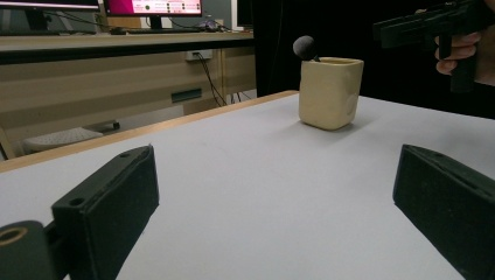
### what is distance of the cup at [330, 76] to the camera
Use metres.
I'd estimate 0.387 metres.

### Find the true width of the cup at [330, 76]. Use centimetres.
About 9.6 centimetres across.

